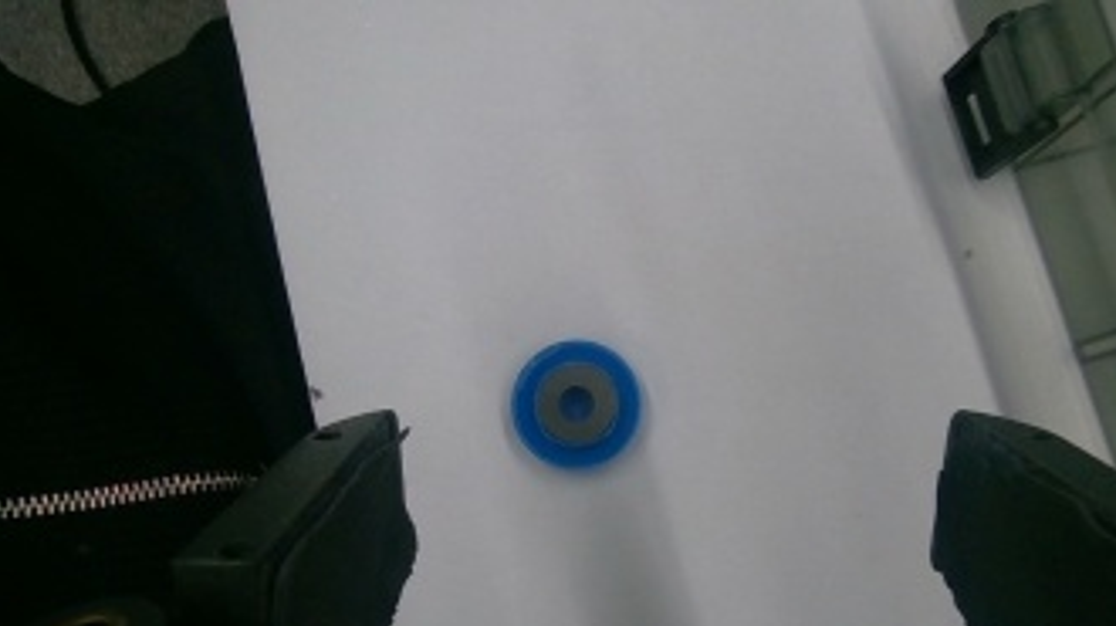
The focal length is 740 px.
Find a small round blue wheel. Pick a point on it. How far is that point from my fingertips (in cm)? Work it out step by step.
Where the fingertips would meet: at (662, 448), depth ≈ 11.2 cm
Small round blue wheel: at (576, 390), depth ≈ 16.8 cm
Ahead = object depth - fingertip depth = 16.8 - 11.2 = 5.6 cm
Right of the fingertips ≈ -1.5 cm
Down from the fingertips ≈ -1.0 cm
Distance = sqrt(ahead^2 + right^2 + down^2) = sqrt(5.6^2 + (-1.5)^2 + (-1.0)^2) = 5.9 cm
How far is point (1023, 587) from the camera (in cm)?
7.9
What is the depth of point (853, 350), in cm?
17.4
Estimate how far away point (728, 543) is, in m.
0.170
